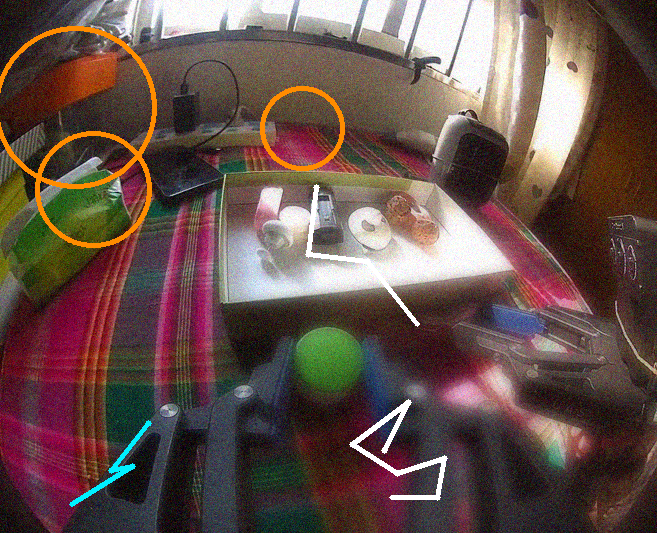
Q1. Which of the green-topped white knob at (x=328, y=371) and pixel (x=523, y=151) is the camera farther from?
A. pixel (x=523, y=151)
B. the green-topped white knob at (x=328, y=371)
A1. A. pixel (x=523, y=151)

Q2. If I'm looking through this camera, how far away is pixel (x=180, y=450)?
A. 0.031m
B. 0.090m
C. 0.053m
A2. C. 0.053m

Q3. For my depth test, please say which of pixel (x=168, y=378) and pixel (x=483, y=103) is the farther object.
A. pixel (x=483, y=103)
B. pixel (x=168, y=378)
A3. A. pixel (x=483, y=103)

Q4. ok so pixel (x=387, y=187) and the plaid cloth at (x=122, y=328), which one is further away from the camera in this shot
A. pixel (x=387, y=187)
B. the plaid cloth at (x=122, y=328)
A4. A. pixel (x=387, y=187)

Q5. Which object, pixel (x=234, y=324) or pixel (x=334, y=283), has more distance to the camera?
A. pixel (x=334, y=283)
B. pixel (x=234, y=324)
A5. A. pixel (x=334, y=283)

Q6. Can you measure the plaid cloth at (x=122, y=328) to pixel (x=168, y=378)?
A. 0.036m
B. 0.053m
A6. B. 0.053m

